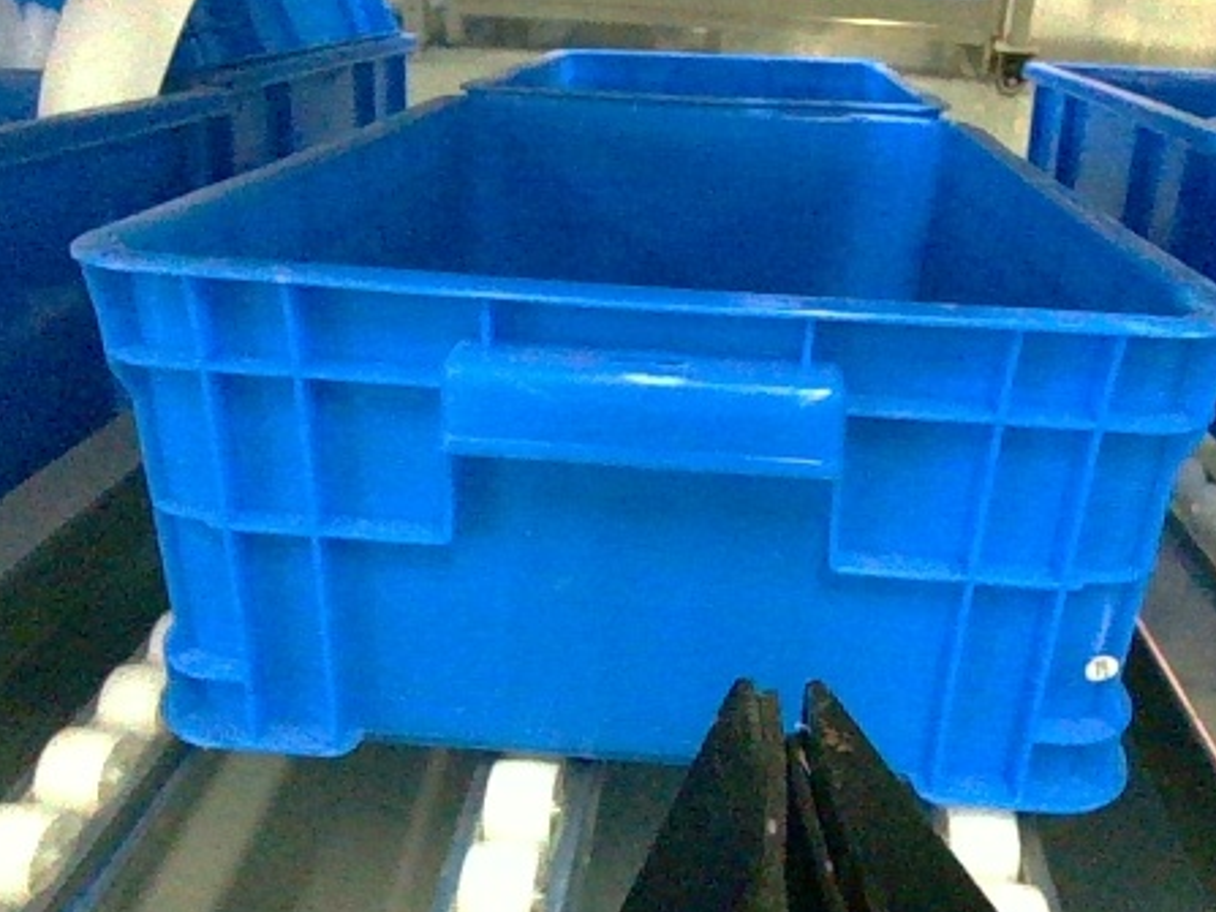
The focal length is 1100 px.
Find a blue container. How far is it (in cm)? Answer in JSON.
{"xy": [556, 458], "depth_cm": 28.0}
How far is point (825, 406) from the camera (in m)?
0.273
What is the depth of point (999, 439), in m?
0.285
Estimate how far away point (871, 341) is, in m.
0.277
